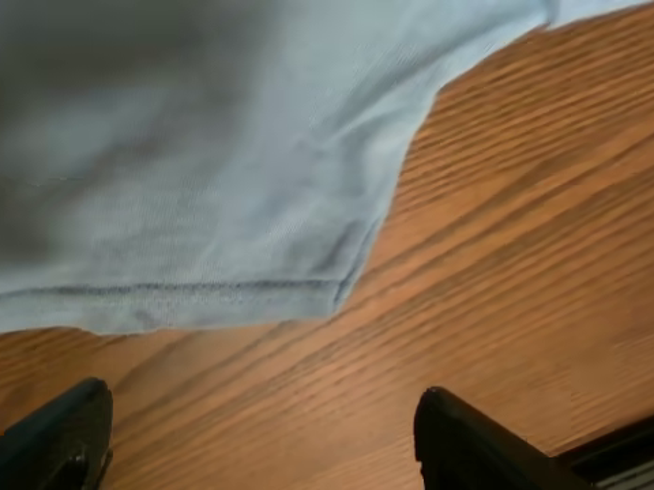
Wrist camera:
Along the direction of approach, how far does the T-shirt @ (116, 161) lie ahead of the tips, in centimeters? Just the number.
3
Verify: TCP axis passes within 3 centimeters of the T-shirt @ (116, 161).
No.
